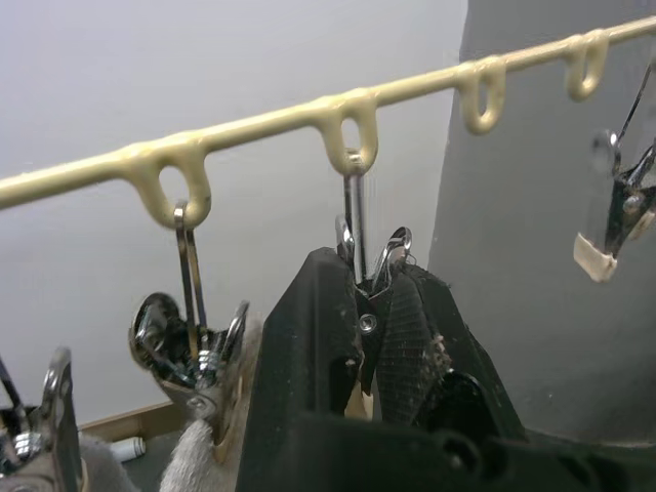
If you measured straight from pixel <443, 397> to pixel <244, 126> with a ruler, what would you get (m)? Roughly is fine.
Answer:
Somewhere around 0.08 metres.
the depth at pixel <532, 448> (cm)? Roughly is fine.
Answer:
It's roughly 5 centimetres from the lens.
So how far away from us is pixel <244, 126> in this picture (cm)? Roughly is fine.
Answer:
I'd estimate 10 centimetres.
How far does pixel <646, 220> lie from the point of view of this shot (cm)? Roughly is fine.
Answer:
I'd estimate 19 centimetres.
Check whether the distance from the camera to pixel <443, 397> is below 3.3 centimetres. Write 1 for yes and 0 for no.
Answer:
0
